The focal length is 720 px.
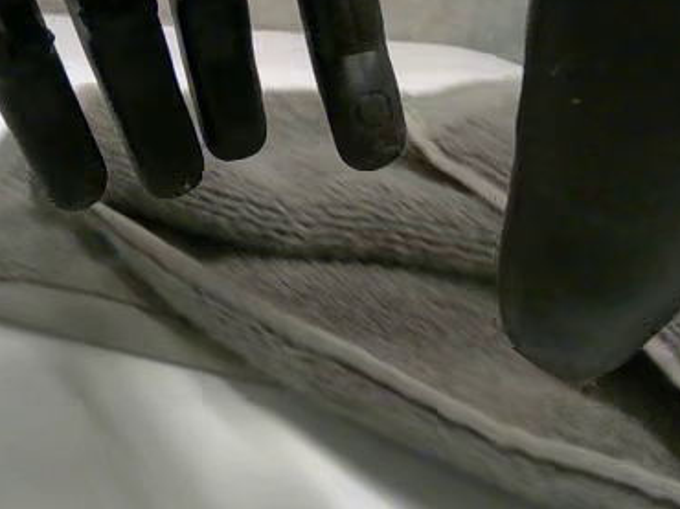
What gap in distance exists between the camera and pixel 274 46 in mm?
697

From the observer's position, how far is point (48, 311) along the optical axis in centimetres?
22.5

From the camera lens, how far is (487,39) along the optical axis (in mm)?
948

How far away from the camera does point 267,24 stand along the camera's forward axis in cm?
75.9
